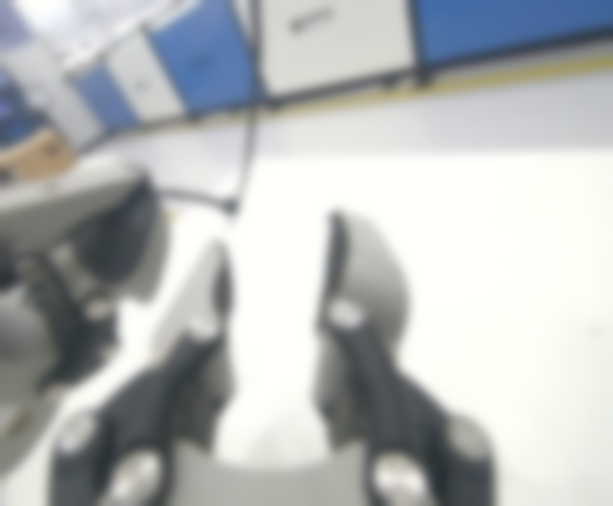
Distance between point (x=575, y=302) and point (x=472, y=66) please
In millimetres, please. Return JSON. {"answer_mm": 2392}
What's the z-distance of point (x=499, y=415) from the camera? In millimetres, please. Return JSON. {"answer_mm": 214}
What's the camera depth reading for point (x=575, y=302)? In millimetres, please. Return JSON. {"answer_mm": 249}
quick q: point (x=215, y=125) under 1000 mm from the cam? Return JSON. {"answer": false}
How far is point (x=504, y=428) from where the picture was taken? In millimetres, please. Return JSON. {"answer_mm": 208}
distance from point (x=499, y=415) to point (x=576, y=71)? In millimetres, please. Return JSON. {"answer_mm": 2135}
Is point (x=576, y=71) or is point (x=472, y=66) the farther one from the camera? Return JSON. {"answer": "point (x=472, y=66)"}
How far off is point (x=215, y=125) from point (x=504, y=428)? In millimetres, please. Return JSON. {"answer_mm": 3546}
